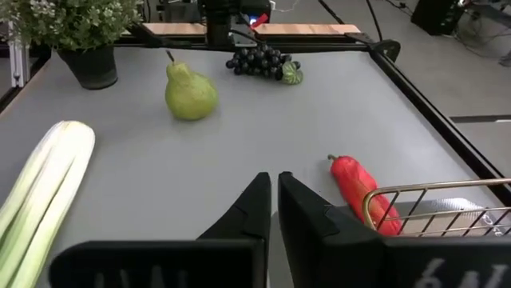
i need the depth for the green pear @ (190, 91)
0.383 m.
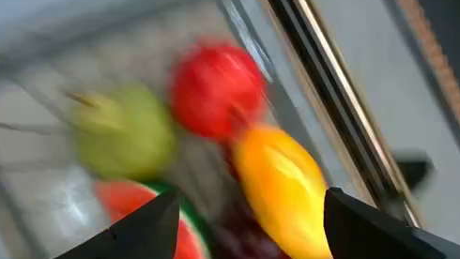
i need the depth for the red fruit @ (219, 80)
0.245 m.
